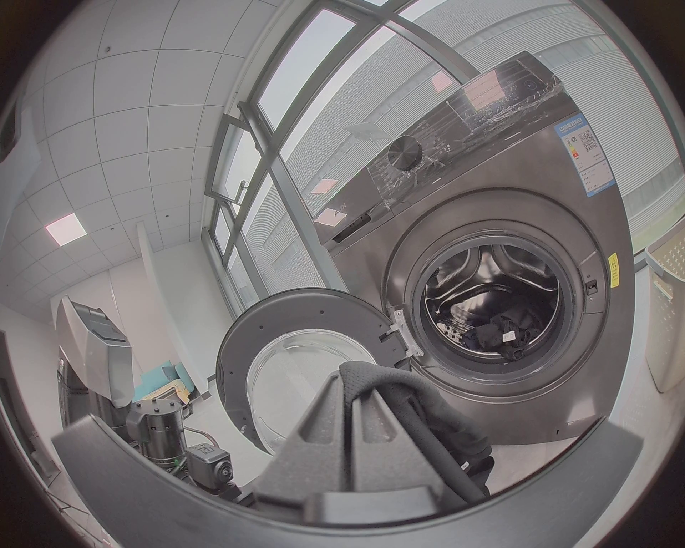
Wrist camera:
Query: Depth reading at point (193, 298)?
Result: around 3020 mm
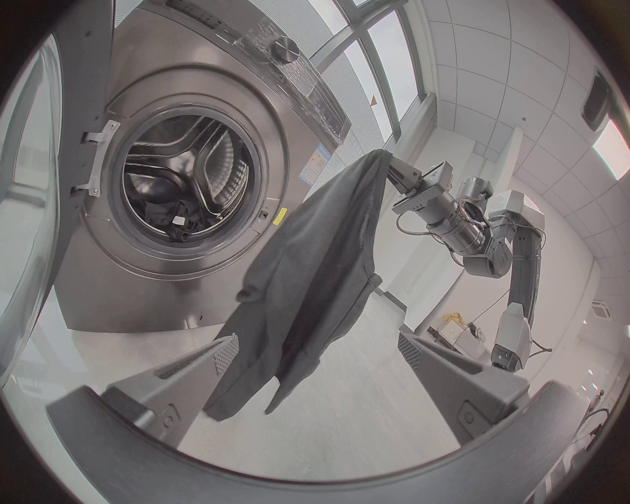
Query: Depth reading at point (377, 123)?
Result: around 1591 mm
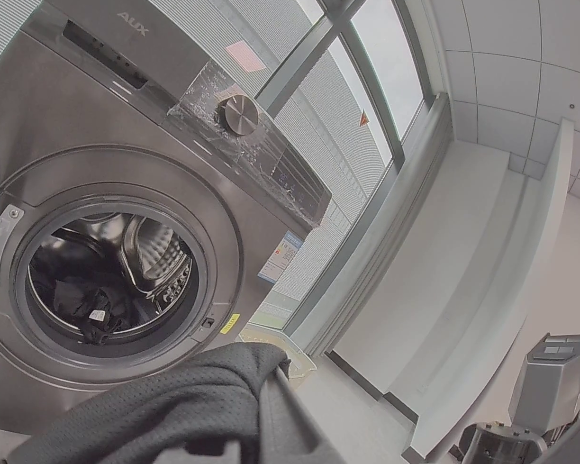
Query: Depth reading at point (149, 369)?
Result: around 407 mm
